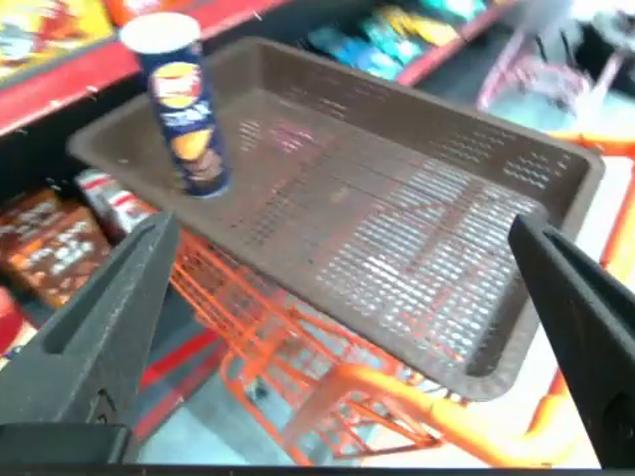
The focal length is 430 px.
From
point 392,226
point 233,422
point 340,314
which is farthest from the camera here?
point 233,422

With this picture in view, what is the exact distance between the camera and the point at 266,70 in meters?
0.671

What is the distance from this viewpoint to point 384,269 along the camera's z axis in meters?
0.489

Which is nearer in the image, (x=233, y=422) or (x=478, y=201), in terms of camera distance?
(x=478, y=201)

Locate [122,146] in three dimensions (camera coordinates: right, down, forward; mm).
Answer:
(-252, -119, 561)

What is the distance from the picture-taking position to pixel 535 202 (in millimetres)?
534

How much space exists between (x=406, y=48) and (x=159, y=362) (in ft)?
3.325

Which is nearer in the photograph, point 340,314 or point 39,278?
point 340,314

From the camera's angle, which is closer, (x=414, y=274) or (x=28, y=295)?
(x=414, y=274)

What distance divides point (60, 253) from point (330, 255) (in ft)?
1.510

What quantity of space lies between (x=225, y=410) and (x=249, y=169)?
2.255ft

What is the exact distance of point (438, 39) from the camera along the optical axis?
3.941 feet

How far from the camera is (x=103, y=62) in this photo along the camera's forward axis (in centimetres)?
55.0

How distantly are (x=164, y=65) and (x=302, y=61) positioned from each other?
10.04 inches

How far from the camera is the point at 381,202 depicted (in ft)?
1.806

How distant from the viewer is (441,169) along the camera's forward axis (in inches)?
22.87

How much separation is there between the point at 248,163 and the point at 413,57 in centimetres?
76.2

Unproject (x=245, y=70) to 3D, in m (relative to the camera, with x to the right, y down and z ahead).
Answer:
(-0.109, -0.256, 0.661)

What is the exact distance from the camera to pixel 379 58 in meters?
1.136

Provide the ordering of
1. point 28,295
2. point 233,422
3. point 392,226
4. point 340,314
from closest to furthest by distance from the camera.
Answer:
point 340,314
point 392,226
point 28,295
point 233,422

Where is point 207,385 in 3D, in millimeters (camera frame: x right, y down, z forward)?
(-269, 360, 1063)

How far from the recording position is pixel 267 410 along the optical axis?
1026mm

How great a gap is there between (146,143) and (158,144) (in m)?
0.016
